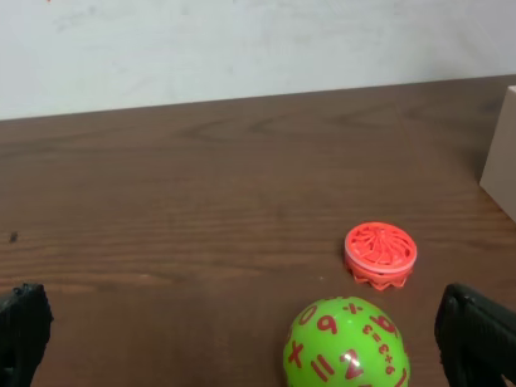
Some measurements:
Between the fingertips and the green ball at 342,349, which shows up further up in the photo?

In the photo, the fingertips appear further up.

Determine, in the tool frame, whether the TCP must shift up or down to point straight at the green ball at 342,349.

For pointing at the green ball at 342,349, the required vertical shift in the gripper's frame is down.

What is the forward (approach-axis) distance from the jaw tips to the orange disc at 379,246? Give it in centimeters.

17 centimeters more.

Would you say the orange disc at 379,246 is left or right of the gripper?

Right, that's it.

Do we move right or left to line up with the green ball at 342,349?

Easy: right.

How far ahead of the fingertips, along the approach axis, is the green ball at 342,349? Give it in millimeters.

66 millimeters or so.

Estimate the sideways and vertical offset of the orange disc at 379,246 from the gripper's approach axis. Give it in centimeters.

Go 11 centimeters to the right and 12 centimeters down.

